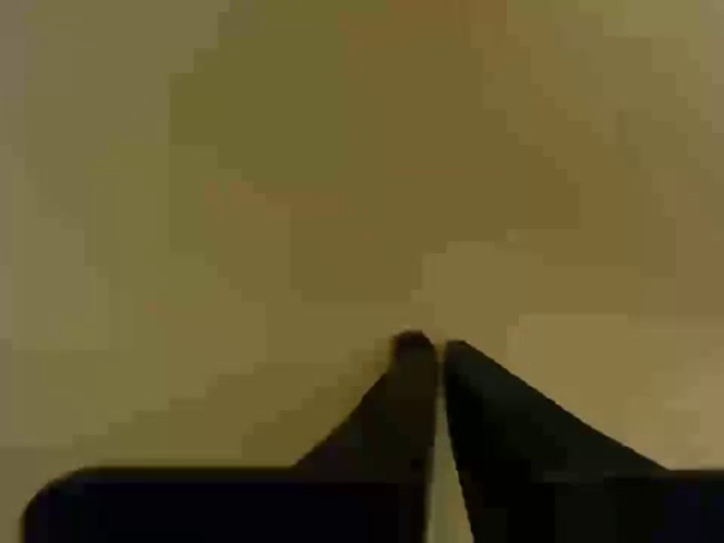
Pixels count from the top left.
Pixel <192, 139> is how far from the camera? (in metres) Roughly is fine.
The depth is 0.10 metres.
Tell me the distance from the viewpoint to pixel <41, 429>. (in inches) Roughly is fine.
Its depth is about 4 inches.
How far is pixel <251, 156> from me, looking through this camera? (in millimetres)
Looks like 101 millimetres.
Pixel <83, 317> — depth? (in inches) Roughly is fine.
Approximately 4 inches.
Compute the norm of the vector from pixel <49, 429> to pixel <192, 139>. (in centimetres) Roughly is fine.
approx 6 centimetres
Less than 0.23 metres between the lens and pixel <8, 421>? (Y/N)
Y
